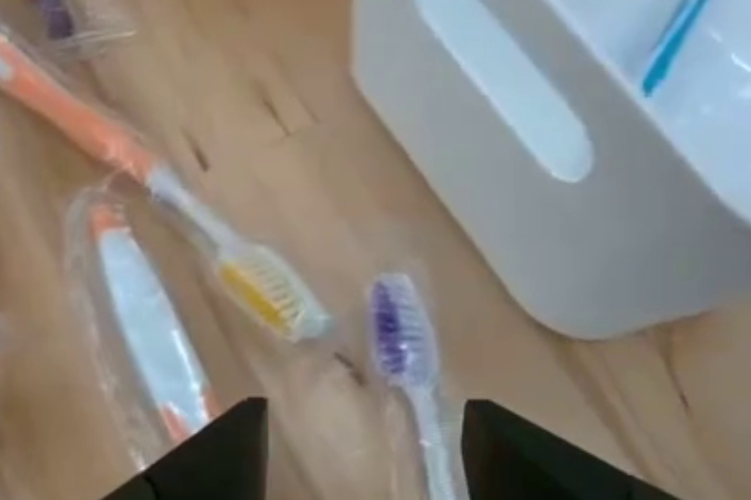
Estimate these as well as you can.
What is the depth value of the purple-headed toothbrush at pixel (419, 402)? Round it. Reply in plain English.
16 cm or so.
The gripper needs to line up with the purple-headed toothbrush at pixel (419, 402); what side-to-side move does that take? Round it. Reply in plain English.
Something like 2 cm to the right.
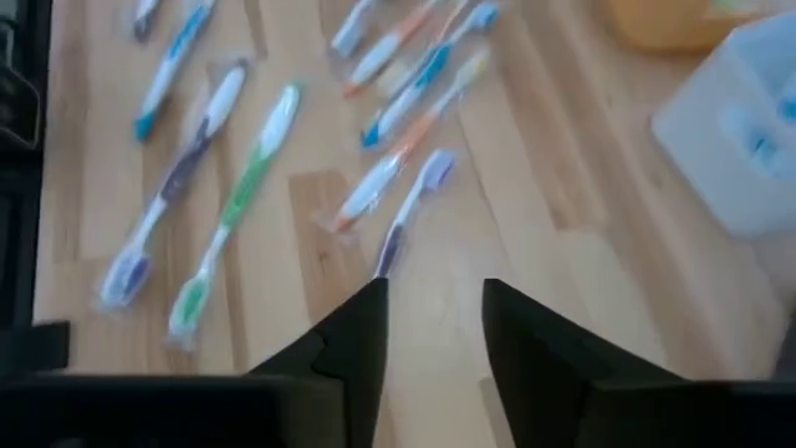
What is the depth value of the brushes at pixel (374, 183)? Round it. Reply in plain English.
27 cm or so.
